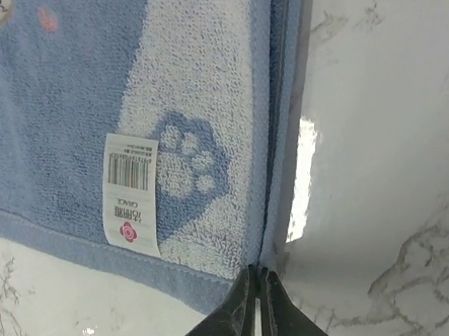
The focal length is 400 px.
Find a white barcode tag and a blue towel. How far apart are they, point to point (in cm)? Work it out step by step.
White barcode tag: pixel (129, 157), depth ≈ 16.8 cm
Blue towel: pixel (55, 66), depth ≈ 17.6 cm
Difference in the image plane ≈ 5.6 cm
Depth difference = 17.6 - 16.8 = 0.8 cm
Straight-line distance = √(difference in the image plane² + depth difference²) = √(5.6² + 0.8²) = 5.7 cm
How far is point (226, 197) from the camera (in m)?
0.152
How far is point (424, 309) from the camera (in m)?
0.132
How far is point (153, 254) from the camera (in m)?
0.177
